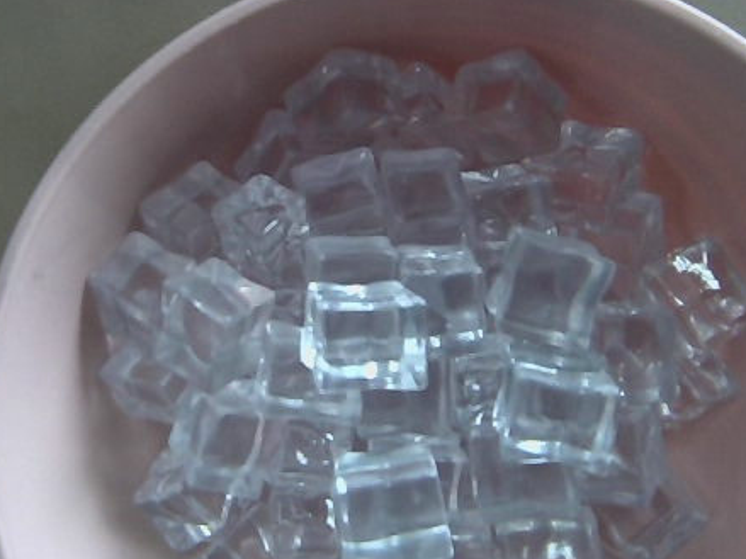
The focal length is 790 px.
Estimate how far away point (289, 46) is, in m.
0.189
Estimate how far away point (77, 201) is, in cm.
17.7
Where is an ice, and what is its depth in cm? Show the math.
Position in the image: (391, 508)
Edges: (337, 516), (441, 502)
Apparent size = √((441 - 337)² + (516 - 502)²) = 105 px
Real size ≈ 2.7 cm
Depth = focal length × real size / apparent size = 790 × 2.7 / 105 = 20.3 cm
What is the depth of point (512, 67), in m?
0.206
